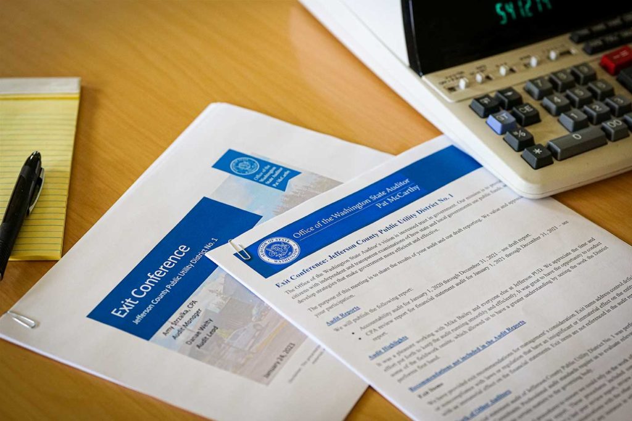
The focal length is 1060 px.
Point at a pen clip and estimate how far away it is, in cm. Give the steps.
Location: (36, 191)
Opposite edges: (29, 214), (43, 168)
Apparent span = sqrt((43 - 29)**2 + (214 - 168)**2) = 48 px
Physical span ~ 3.1 cm
Depth = focal length * physical span / apparent span = 1060 * 3.1 / 48 = 68.5 cm
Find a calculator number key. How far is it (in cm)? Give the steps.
Location: (577, 142)
Opposite edges: (550, 151), (605, 134)
Apparent span = sqrt((605 - 550)**2 + (151 - 134)**2) = 58 px
Physical span ~ 3.6 cm
Depth = focal length * physical span / apparent span = 1060 * 3.6 / 58 = 65.8 cm
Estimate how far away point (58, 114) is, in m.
0.75
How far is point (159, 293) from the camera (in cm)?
62.3
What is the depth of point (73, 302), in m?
0.62
